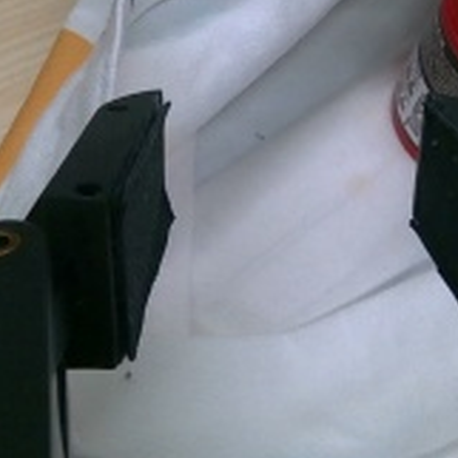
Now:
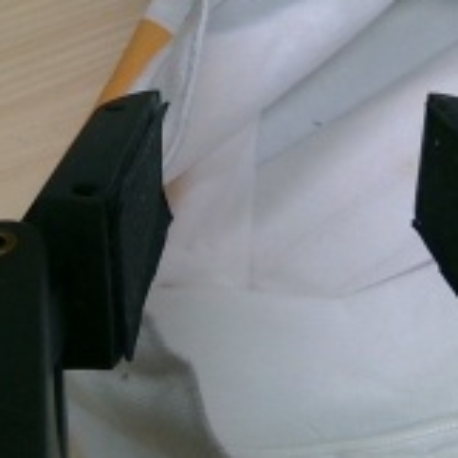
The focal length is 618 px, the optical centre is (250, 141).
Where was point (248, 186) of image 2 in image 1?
[186, 210]
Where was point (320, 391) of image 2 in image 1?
[267, 444]
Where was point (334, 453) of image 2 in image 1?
out of view
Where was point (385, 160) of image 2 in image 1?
[333, 175]
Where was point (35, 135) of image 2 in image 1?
out of view
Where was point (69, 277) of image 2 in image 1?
on the gripper
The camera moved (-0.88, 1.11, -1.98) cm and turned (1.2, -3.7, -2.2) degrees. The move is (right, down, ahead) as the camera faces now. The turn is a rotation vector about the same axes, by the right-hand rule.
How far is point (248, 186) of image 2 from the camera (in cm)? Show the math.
In image 1: (186, 210)
Lens distortion: small
Without the rotation = (186, 210) rotated by (-1.2, 3.7, 2.2) degrees = (223, 221)
Disparity in y = 221 - 186 = 35 px
Pixels from centre = 221 - 141 = 80 px
Depth = (focal length × move down - pixels from centre × move ahead) / disparity = (618 × 1.11 - 80 × (-1.98)) / 35 = (685.98 - (-158.4)) / 35 = 844.38 / 35 = 24.1 cm
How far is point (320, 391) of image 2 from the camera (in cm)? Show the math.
In image 1: (267, 444)
Lens distortion: small
Without the rotation = (267, 444) rotated by (-1.2, 3.7, 2.2) degrees = (295, 462)
Disparity in y = 462 - 391 = 71 px
Pixels from centre = 462 - 141 = 321 px
Depth = (focal length × move down - pixels from centre × move ahead) / disparity = (618 × 1.11 - 321 × (-1.98)) / 71 = (685.98 - (-635.58)) / 71 = 1321.56 / 71 = 18.6 cm
